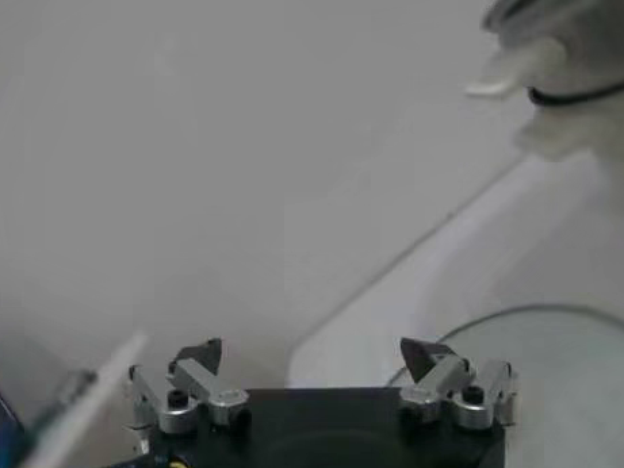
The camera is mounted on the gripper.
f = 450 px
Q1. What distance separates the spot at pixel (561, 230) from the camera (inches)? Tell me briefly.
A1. Estimated at 18.5 inches.

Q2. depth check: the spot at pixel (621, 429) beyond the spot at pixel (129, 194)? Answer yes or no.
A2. no

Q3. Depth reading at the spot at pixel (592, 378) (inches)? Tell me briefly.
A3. About 12.4 inches.

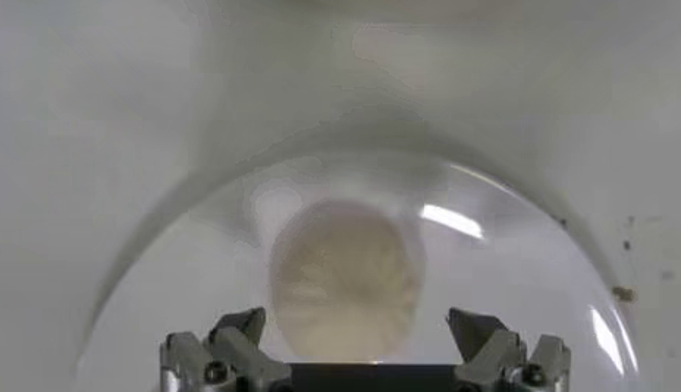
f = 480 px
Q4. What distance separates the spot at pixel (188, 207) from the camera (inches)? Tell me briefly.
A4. Estimated at 10.9 inches.

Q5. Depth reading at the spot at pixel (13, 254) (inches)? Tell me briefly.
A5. About 10.5 inches.

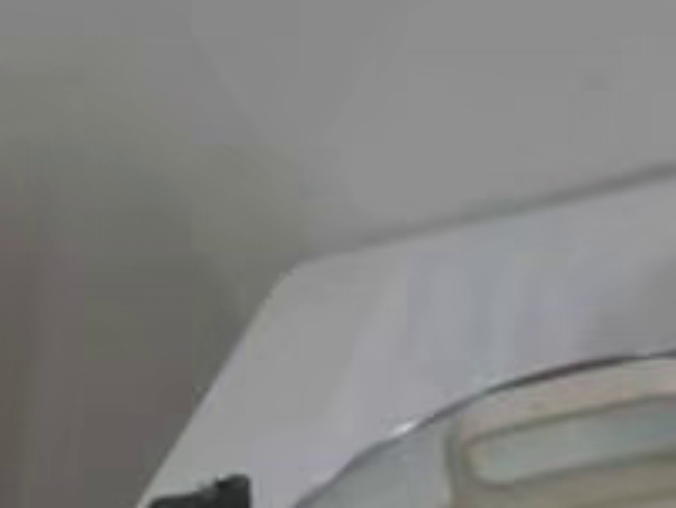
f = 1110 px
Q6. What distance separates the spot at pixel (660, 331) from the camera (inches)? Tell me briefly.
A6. Estimated at 20.0 inches.

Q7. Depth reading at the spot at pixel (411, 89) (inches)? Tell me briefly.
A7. About 28.3 inches.

